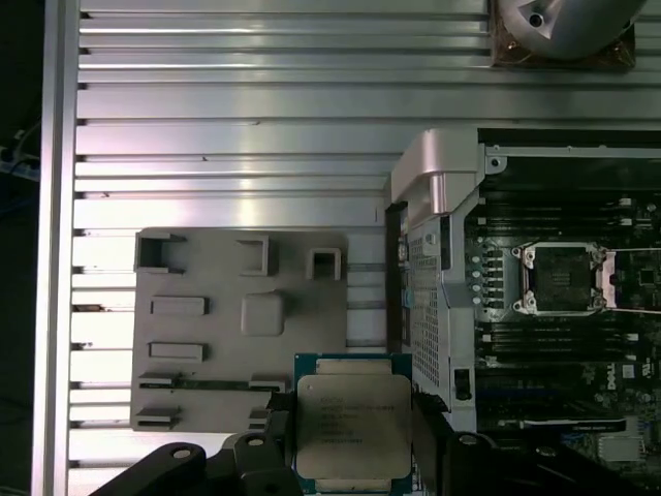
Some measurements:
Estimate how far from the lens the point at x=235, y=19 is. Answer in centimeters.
44.9 cm or so.
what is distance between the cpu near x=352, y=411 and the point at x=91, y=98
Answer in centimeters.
approx 45.3 cm
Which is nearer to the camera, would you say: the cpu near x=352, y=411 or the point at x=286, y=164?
The cpu near x=352, y=411 sits closer.
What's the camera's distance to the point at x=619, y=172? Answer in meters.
Its depth is about 0.328 m.
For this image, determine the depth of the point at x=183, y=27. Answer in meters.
The camera is 0.448 m from the point at x=183, y=27.
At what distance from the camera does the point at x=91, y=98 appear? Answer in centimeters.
It's roughly 44.0 cm from the lens.
